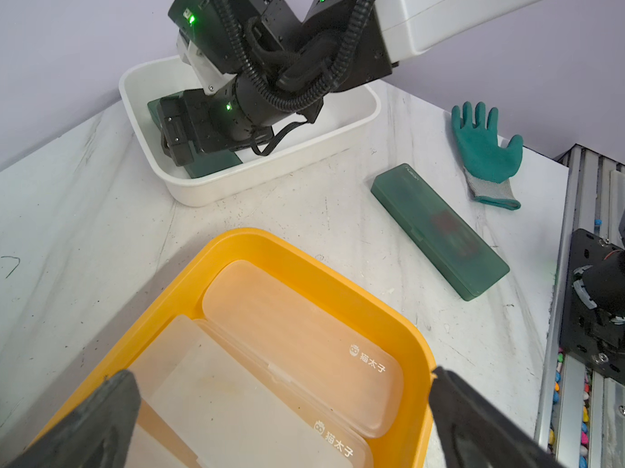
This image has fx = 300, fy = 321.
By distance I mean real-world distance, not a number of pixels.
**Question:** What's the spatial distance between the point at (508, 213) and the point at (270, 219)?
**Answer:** Looks like 37.2 cm.

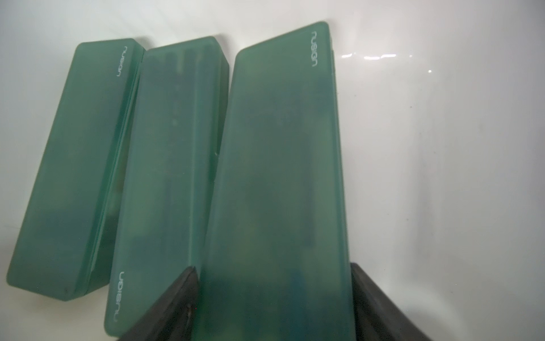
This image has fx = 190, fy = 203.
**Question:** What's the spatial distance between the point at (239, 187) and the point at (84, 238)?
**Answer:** Looks like 13.0 cm.

